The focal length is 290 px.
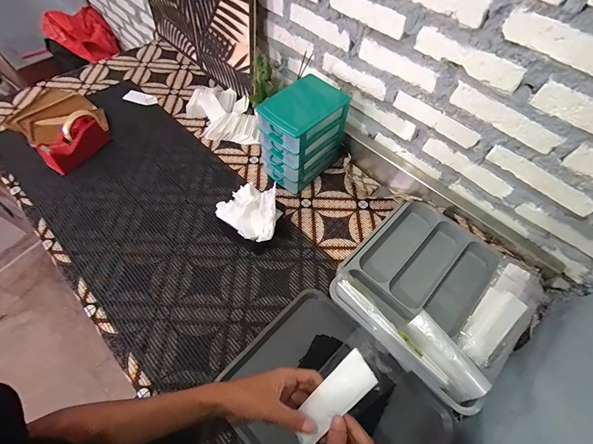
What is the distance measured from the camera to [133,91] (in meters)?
1.02

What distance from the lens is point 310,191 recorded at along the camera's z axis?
80.0 centimetres

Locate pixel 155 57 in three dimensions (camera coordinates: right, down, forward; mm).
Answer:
(-563, -658, 1163)

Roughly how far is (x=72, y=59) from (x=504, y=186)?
2.04m

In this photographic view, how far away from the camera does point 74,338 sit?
1.41 metres

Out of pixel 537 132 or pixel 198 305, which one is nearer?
pixel 537 132

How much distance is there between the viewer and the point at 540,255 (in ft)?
2.04

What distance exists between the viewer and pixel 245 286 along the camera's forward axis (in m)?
0.65

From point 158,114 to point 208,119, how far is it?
0.536 feet

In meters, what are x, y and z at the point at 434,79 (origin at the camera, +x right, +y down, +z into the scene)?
(0.271, -0.280, 0.569)

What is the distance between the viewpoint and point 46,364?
137.9 cm

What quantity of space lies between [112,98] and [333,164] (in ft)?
2.65

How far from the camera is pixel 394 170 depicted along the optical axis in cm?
80.1

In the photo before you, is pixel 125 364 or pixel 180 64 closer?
pixel 125 364

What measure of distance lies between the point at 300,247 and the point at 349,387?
389 millimetres

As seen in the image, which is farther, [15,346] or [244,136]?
[15,346]

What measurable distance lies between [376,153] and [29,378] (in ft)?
5.97

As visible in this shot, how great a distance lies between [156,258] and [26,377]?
4.360 feet

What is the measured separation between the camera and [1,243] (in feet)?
3.81

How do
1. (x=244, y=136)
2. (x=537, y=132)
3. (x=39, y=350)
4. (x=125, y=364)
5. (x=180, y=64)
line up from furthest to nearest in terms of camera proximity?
(x=39, y=350), (x=180, y=64), (x=244, y=136), (x=125, y=364), (x=537, y=132)

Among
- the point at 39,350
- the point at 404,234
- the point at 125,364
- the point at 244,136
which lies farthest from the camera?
the point at 39,350

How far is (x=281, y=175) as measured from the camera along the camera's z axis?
0.80 metres

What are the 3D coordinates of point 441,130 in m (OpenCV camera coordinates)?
(0.311, -0.197, 0.624)
